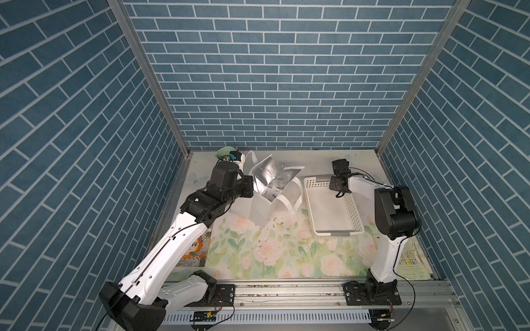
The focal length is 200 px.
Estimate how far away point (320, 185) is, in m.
1.045
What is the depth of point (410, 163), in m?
1.008
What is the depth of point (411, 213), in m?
0.550
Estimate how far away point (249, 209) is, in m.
0.871
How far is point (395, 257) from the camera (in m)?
0.595
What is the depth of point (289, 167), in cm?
82.3
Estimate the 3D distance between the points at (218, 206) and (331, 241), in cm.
59.4
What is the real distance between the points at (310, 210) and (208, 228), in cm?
50.7
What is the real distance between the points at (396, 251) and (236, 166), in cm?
51.5
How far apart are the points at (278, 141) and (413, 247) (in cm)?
83.6
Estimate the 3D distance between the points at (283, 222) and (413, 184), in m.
0.656
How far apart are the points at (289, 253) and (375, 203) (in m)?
0.439
